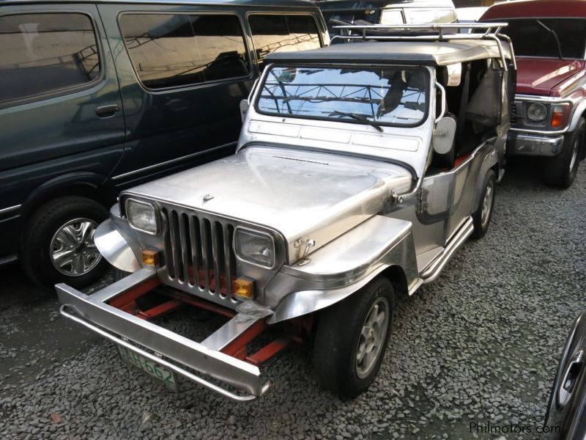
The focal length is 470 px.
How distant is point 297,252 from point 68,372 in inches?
69.9

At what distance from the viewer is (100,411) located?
105 inches

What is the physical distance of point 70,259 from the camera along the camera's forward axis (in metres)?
3.76

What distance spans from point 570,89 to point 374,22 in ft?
14.2

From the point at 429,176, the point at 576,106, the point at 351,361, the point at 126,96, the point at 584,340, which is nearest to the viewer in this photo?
the point at 584,340

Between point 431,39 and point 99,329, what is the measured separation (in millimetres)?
3273

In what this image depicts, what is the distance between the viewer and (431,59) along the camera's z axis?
3.10 m

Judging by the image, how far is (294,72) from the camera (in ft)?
12.0

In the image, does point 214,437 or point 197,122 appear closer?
point 214,437

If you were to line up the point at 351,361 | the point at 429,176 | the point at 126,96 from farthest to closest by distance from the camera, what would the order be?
1. the point at 126,96
2. the point at 429,176
3. the point at 351,361

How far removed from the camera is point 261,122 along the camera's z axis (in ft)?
12.2

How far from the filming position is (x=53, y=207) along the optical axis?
360cm

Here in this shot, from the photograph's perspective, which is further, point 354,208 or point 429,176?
point 429,176

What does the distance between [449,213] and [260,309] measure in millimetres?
1875

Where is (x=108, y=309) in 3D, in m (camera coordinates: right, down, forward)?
(-0.95, 0.46, 2.41)

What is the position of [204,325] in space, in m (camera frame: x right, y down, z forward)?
(-0.63, 0.74, 3.31)

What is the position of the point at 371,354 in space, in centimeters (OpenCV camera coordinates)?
(46, 79, 275)

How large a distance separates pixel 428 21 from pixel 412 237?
29.1 feet

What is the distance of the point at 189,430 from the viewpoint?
2529 mm

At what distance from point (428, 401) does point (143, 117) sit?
3.14 metres

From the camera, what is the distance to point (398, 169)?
122 inches

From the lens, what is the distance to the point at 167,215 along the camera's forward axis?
263 centimetres
